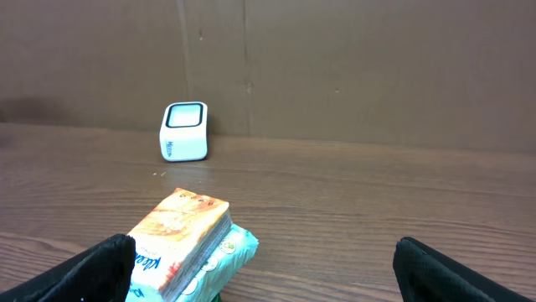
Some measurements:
[request] How far forward of the tool tip is the pale green plastic packet, along the tool axis? No need to be exact.
[reply] 76mm
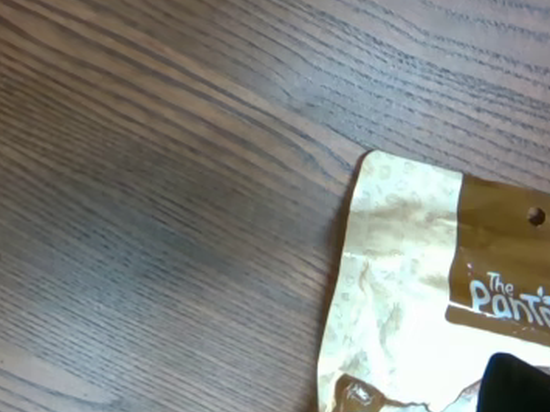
[request] How far forward of the tool tip is the tan pouch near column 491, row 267, along the tool axis? No need to be exact.
[reply] 103mm
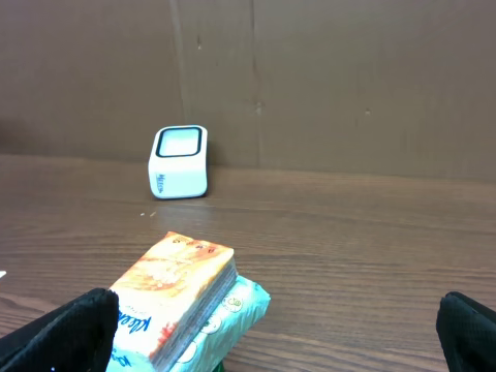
[request] How far forward of the tool tip is the teal packet near column 239, row 311, along the tool axis? No need to be exact.
[reply] 74mm
